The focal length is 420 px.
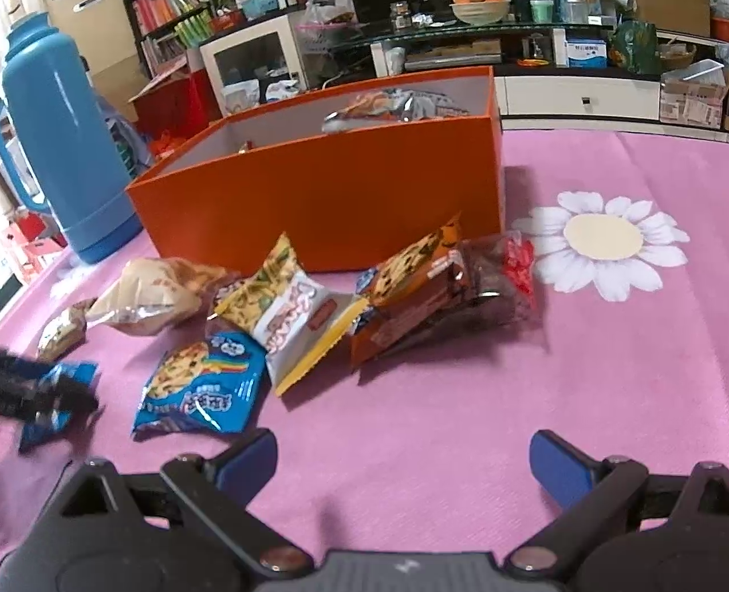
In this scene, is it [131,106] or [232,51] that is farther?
[131,106]

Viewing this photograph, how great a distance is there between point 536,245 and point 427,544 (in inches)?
8.22

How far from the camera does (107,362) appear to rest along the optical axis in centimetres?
30.4

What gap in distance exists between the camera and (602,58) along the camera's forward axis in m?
1.131

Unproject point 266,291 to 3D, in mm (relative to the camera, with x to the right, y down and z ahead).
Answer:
(-56, -3, 241)

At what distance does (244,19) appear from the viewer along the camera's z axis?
1.520 m

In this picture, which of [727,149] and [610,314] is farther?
[727,149]

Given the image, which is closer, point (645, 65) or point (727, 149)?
point (727, 149)

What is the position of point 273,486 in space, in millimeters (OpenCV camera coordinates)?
(-45, 88, 185)

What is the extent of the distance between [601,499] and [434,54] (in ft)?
5.424

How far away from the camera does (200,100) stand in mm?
1688

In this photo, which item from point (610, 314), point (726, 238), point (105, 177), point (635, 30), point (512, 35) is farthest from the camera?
point (512, 35)

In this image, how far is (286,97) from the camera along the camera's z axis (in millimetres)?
1623

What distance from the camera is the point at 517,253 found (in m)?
0.225

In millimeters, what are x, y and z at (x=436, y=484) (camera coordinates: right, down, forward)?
(29, 79, 166)

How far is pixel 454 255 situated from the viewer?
0.620ft

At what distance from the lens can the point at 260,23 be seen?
1.485 meters

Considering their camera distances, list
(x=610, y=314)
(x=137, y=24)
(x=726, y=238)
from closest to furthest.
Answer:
(x=610, y=314) → (x=726, y=238) → (x=137, y=24)

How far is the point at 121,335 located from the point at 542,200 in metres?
0.372

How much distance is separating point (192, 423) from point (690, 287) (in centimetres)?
30.6

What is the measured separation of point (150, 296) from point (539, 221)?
275 mm

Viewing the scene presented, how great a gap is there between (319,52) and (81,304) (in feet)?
5.109

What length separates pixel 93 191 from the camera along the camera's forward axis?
458mm
